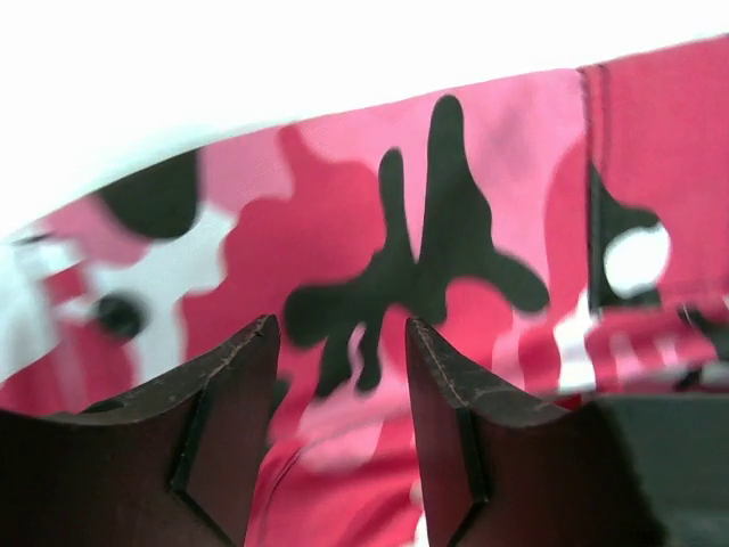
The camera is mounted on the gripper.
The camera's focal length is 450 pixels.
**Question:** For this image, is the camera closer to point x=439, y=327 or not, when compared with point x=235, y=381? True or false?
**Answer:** false

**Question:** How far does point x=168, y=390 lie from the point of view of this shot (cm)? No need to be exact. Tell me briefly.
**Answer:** 8 cm, roughly.

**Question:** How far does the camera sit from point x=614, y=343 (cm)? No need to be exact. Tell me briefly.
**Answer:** Roughly 19 cm.

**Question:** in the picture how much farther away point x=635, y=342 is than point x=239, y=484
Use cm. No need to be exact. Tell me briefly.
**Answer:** Around 10 cm, I think.

